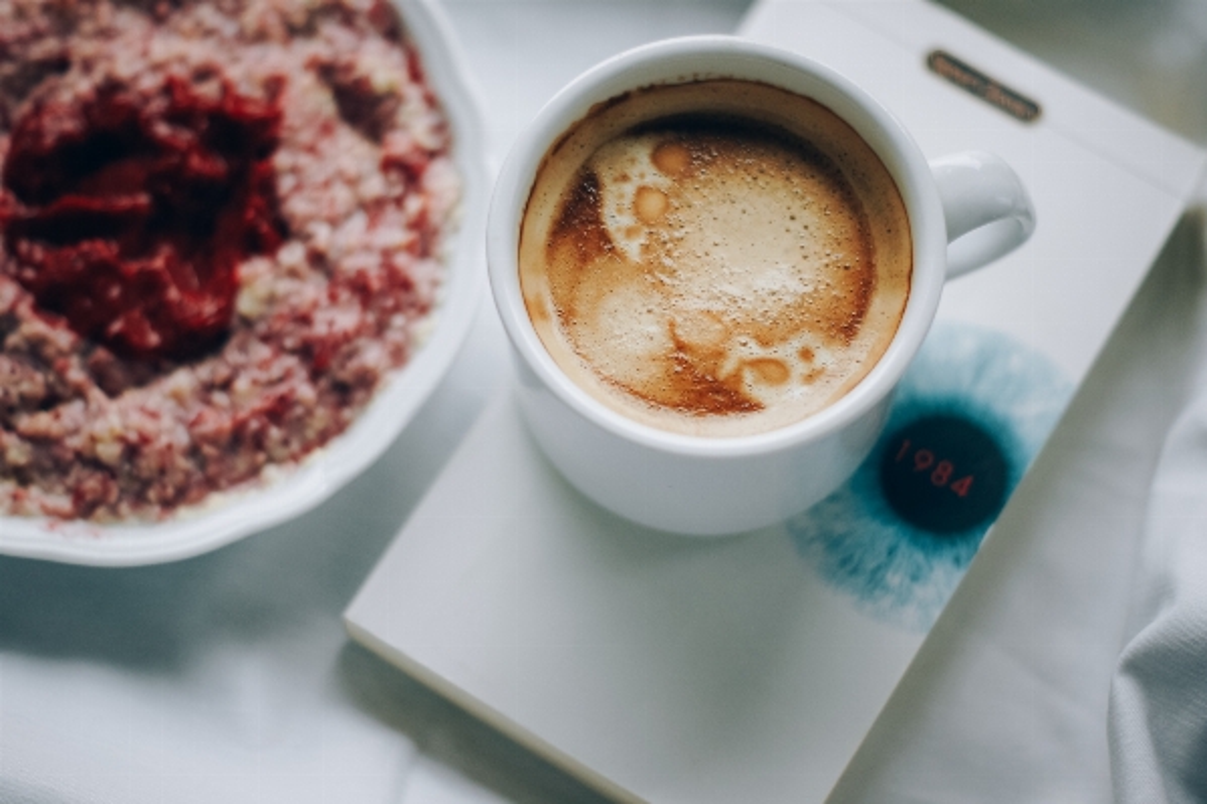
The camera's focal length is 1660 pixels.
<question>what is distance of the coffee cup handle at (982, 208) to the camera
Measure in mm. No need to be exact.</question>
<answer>298</answer>
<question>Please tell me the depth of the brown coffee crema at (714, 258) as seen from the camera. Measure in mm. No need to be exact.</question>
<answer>310</answer>
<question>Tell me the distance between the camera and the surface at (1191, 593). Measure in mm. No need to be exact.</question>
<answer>334</answer>
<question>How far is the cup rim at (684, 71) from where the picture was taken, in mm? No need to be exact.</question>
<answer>309</answer>
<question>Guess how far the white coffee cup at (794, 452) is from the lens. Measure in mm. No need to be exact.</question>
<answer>287</answer>
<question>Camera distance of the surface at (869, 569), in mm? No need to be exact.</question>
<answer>345</answer>
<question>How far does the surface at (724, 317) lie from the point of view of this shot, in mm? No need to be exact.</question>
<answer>307</answer>
